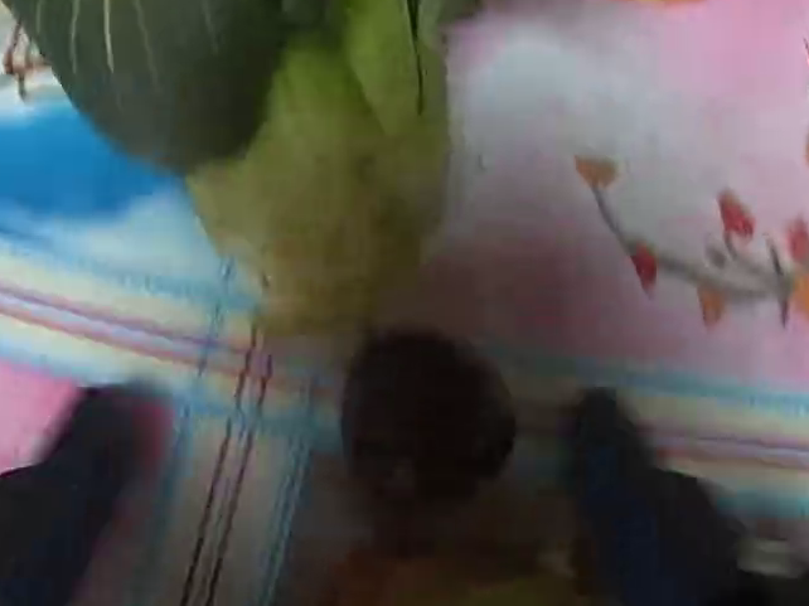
Prompt: How wide is the small dark round fruit located at 427,422 where the fingers would close on it (cm)?
Response: 2.4 centimetres

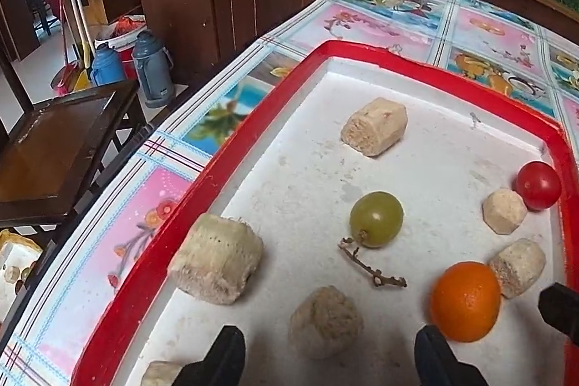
Prompt: How wide is the green fruit where the fingers would close on it (cm)?
Response: 2.6 centimetres

